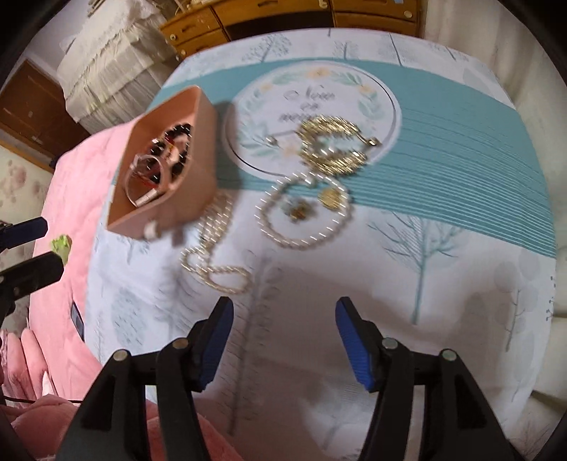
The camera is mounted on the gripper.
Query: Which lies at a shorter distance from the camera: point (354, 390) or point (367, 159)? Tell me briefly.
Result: Looks like point (354, 390).
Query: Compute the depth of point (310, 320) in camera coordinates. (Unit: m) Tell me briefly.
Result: Somewhere near 0.159 m.
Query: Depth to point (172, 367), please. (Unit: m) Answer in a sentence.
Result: The camera is 0.060 m from point (172, 367).
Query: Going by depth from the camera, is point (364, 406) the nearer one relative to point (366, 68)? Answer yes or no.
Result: yes
